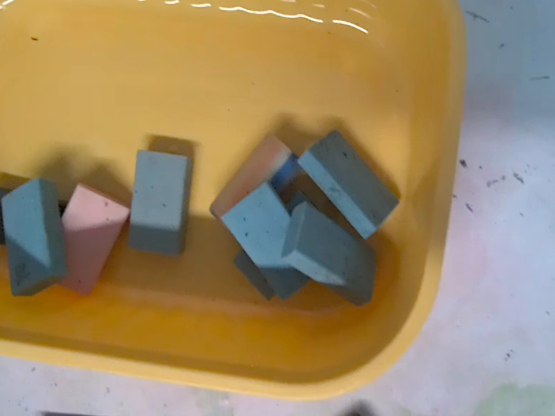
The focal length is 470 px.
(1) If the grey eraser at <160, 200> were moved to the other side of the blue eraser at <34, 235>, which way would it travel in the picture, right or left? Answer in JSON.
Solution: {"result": "left"}
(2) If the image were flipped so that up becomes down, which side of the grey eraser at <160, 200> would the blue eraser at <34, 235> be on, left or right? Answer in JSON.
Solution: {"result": "left"}
